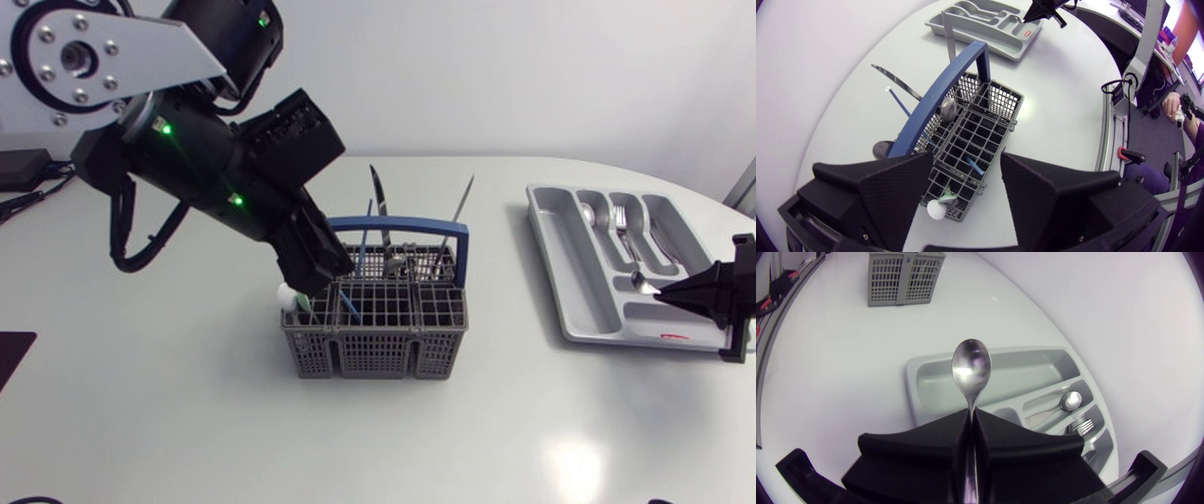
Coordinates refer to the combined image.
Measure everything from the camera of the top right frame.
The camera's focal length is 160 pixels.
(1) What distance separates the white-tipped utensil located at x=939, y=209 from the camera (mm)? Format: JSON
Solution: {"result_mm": 159}
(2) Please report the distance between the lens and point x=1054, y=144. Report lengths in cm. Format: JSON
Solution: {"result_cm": 32.7}
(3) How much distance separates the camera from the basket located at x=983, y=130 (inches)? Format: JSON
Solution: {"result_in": 9.2}
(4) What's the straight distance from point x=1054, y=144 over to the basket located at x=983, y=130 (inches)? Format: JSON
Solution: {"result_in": 7.9}
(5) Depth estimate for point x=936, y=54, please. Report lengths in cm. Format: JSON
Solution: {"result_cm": 47.8}
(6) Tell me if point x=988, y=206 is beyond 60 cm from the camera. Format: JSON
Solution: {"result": false}
